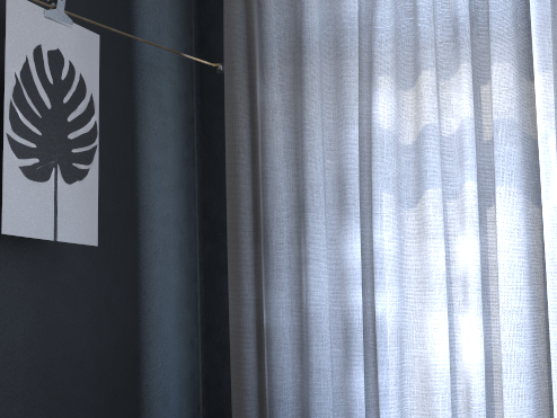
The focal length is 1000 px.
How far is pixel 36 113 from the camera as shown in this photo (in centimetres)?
237

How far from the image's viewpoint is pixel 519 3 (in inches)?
112

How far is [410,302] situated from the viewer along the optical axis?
114 inches

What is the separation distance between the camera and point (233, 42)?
10.4 feet

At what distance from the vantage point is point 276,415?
121 inches

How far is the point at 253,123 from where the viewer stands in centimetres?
313

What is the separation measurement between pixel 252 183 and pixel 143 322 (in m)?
0.55

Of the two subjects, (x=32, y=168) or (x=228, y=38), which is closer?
(x=32, y=168)

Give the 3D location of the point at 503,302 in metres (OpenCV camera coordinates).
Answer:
(0.63, 0.26, 2.85)

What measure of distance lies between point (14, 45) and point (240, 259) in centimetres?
110

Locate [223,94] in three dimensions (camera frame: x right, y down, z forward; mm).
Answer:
(-186, -389, 3381)

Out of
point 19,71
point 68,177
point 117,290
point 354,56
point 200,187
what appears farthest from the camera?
point 200,187

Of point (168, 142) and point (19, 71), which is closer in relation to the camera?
point (19, 71)

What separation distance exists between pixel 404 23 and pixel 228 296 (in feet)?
3.46

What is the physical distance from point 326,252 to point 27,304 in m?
0.96

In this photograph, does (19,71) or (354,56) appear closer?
(19,71)

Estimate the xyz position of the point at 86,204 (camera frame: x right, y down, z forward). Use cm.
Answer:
(-49, -1, 255)

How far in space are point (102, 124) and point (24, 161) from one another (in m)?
0.56

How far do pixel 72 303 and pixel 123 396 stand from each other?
0.37 m

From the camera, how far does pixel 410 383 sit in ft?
9.43

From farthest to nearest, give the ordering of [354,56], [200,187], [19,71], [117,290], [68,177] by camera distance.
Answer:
[200,187], [354,56], [117,290], [68,177], [19,71]

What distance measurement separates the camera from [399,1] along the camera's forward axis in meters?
2.98

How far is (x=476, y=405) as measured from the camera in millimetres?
2866
